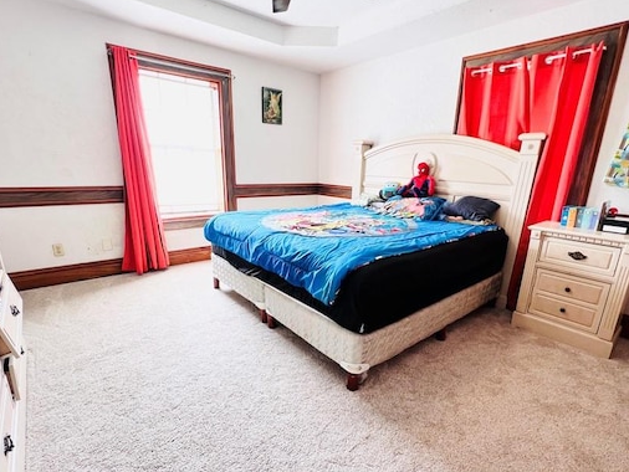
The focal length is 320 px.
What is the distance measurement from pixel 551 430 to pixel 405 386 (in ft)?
2.24

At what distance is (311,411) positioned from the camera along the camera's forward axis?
155 cm

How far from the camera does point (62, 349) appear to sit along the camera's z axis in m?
2.07

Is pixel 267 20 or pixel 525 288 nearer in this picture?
pixel 525 288

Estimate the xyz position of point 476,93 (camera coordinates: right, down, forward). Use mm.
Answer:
(1504, -1297, 2963)

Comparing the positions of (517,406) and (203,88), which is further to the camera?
(203,88)

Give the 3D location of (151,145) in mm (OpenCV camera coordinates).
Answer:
(-1719, -937, 3572)

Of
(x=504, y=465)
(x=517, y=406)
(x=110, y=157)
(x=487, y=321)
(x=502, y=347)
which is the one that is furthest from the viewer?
(x=110, y=157)

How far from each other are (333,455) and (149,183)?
3.08 meters

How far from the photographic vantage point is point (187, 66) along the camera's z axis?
362 centimetres

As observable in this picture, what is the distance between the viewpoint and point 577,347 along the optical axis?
2.07m

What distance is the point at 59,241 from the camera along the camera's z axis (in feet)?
10.3

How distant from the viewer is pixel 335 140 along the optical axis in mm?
4632

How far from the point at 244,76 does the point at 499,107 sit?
2848mm

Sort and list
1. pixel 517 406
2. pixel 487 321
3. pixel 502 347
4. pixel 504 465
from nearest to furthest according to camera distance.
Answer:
pixel 504 465, pixel 517 406, pixel 502 347, pixel 487 321

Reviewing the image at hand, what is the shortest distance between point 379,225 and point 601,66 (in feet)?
6.23

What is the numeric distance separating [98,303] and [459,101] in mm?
3713

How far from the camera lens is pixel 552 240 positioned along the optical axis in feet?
7.11

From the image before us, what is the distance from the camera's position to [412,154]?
3.43 meters

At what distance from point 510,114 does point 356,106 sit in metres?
1.98

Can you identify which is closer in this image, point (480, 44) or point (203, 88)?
point (480, 44)

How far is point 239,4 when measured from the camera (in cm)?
315

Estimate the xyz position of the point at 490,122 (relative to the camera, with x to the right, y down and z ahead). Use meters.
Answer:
(1.59, -1.01, 2.86)
